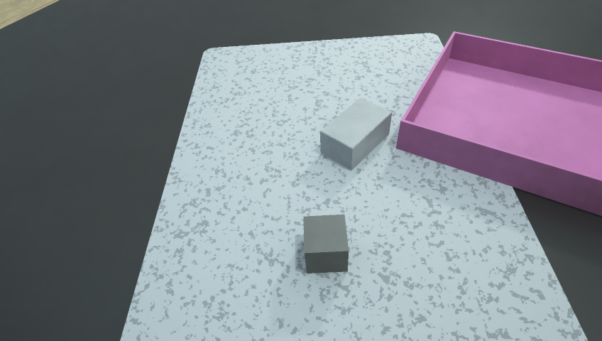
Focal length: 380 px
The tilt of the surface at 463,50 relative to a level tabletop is 90 deg.
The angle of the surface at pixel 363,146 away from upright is 0 deg.
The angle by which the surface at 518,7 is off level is 0 deg.
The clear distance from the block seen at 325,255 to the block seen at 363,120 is 87 mm.
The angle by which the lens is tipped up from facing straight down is 42 deg.
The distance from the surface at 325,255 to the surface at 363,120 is 176 mm.
